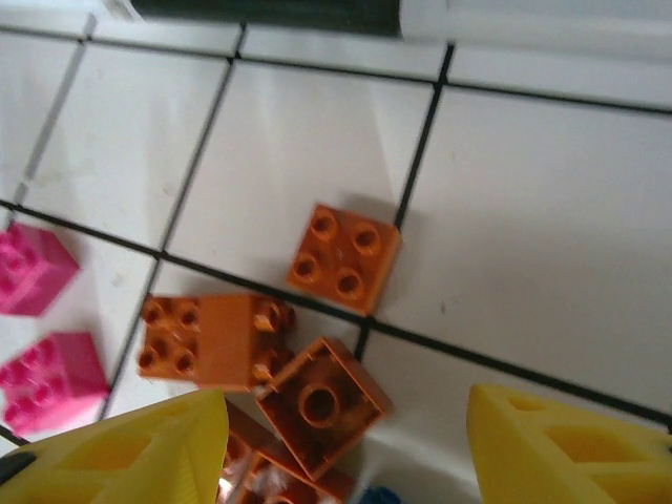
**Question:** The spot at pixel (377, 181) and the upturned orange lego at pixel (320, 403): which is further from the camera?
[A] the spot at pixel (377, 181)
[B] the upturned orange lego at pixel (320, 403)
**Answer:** A

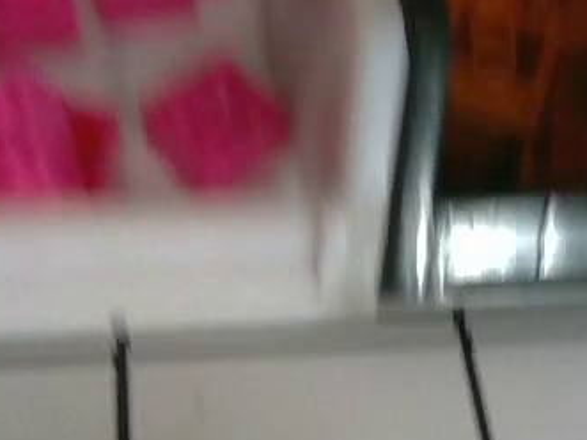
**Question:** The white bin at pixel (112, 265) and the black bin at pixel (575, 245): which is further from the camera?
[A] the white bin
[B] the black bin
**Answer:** B

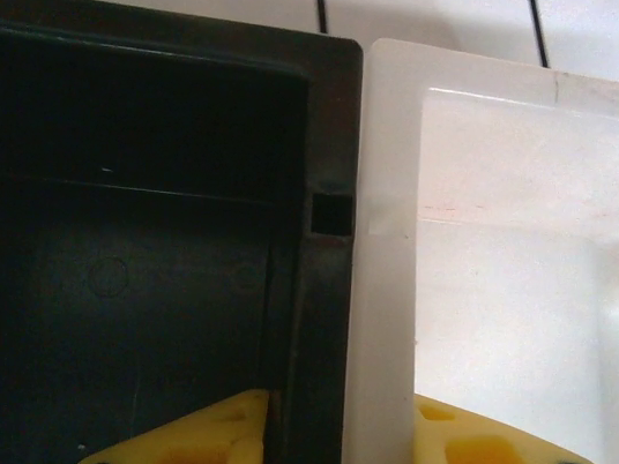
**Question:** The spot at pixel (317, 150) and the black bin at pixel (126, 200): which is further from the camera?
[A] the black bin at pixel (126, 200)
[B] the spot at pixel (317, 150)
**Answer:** A

